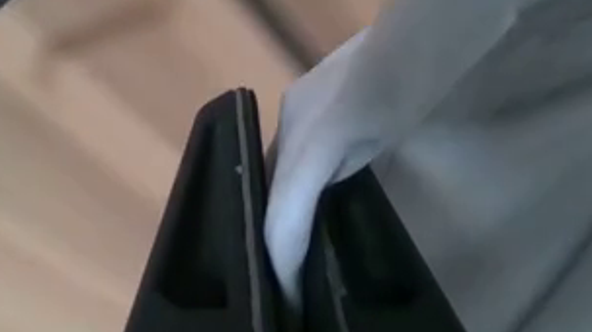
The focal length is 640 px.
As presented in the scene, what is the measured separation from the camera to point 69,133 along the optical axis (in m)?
0.776

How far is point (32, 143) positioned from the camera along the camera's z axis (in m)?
0.766

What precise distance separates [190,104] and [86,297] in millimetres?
431

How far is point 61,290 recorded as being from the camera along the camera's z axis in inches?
37.85

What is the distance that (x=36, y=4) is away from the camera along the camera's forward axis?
1.948 feet

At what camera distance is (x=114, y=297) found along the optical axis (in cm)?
101.3

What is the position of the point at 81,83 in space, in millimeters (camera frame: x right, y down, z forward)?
(-229, -89, 660)

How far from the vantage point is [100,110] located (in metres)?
0.703

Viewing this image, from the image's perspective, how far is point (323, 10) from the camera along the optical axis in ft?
2.308

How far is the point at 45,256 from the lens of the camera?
90.1cm

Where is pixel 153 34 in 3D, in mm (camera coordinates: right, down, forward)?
(-155, -143, 679)

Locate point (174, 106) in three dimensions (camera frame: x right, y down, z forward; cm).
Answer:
(-14.2, -7.0, 73.6)

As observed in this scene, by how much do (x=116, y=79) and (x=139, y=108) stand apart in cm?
4.7

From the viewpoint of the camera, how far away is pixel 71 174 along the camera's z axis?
81.6 cm
